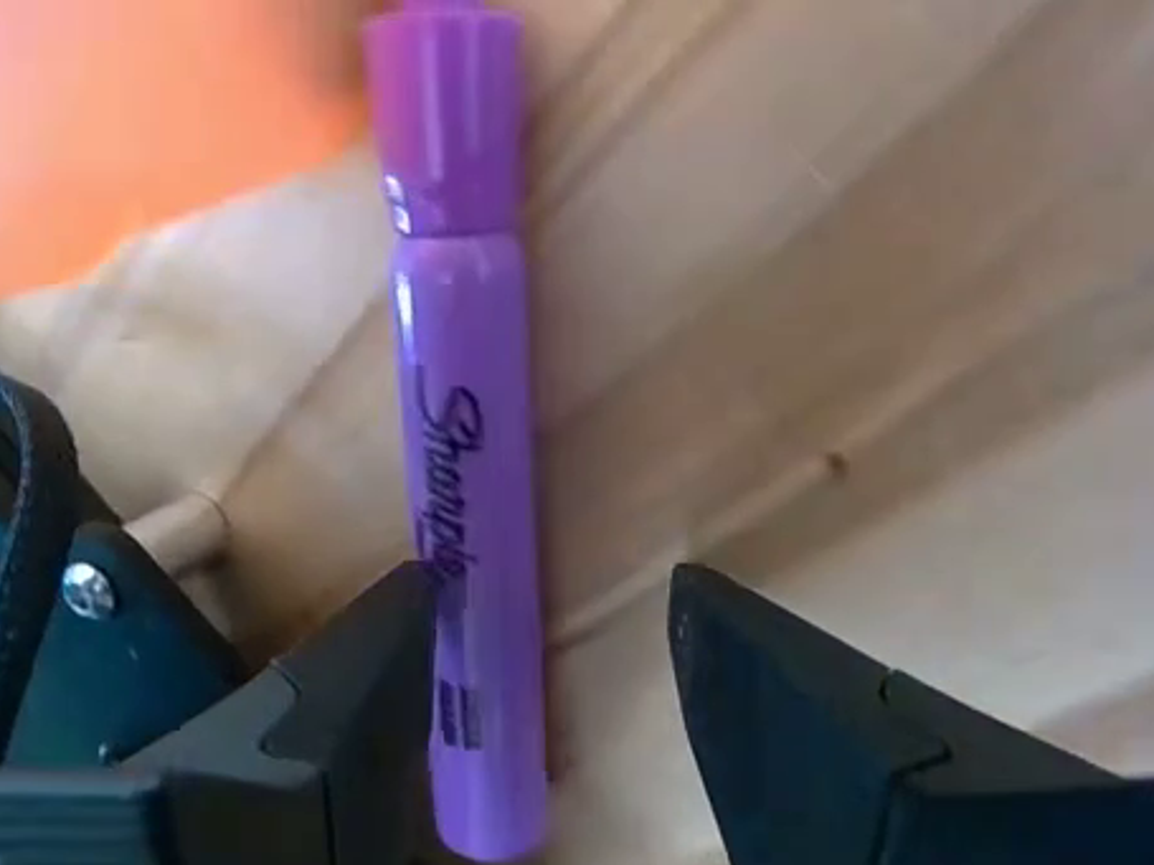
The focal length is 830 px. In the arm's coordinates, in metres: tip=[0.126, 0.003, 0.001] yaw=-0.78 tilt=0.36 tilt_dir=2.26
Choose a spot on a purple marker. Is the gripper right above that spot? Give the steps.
Purple marker: at (490, 749)
Going straight down, the gripper lands at: (587, 573)
Gap right in the image: about -0.010 m
Gap up in the image: about -0.023 m
Image right, in the arm's axes = (cos(yaw), sin(yaw)) = (cos(-0.78), sin(-0.78)) = (0.711, -0.703)
Image up, in the arm's axes = (-sin(yaw), cos(yaw)) = (0.703, 0.711)
Move = gap right * image right + gap up * image up = -0.010 * (0.711, -0.703) + (-0.023) * (0.703, 0.711) = (-0.023, -0.009) m
Goal = tip + move = (0.126, 0.003) + (-0.023, -0.009) = (0.103, -0.006) m
Length of the move = sqrt((-0.023)^2 + (-0.009)^2) = 0.025 m
Lined up (within 0.02 m)? 0.025 >= 0.02, so no
